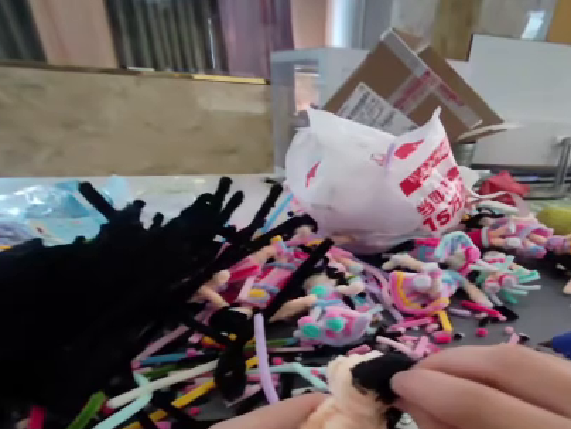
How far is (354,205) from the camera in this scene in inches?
19.22

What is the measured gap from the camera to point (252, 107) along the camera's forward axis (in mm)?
2588

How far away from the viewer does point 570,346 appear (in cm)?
29.5

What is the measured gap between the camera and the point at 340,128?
1.647 ft

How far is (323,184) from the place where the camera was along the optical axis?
48.0cm

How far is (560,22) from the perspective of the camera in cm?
203.8

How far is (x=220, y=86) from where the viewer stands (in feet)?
8.25
